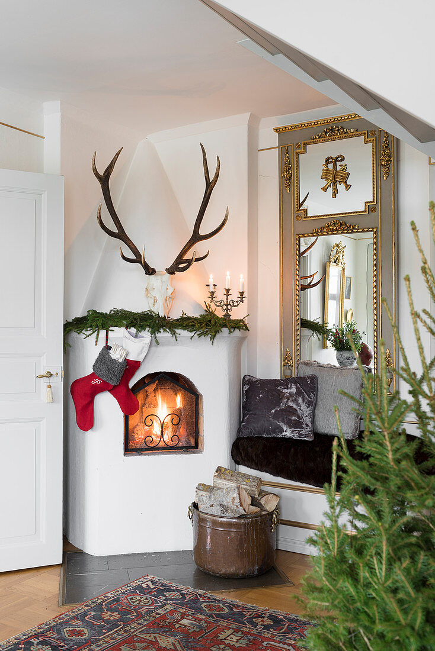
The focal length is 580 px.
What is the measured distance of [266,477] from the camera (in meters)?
3.76

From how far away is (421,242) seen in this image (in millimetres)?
3650

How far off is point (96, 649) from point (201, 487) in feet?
3.84

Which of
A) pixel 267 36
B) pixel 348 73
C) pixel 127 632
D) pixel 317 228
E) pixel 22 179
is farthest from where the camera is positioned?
pixel 317 228

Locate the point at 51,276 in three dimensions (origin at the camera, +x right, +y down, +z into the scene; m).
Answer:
(-0.99, -0.30, 3.47)

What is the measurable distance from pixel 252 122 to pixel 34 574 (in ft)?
10.7

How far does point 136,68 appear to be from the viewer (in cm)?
338

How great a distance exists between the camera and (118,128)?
427 centimetres

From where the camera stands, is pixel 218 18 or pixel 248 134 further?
pixel 248 134

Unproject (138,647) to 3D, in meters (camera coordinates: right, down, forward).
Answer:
(-0.33, 1.35, 2.43)

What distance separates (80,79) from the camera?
3521 mm

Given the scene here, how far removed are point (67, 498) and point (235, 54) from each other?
2936 millimetres

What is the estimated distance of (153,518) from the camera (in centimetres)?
362

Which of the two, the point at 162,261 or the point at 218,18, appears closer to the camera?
the point at 218,18

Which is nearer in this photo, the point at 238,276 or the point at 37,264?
the point at 37,264

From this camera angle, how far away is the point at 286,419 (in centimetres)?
372

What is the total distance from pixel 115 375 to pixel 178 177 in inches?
69.7

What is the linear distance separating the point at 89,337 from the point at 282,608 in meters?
1.88

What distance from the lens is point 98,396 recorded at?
3.60m

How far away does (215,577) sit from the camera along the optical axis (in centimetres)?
322

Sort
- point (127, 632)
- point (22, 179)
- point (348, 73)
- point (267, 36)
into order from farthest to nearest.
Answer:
1. point (22, 179)
2. point (127, 632)
3. point (267, 36)
4. point (348, 73)

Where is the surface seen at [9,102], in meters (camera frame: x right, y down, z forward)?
(-1.33, -1.43, 3.71)

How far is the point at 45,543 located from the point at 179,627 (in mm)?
1150
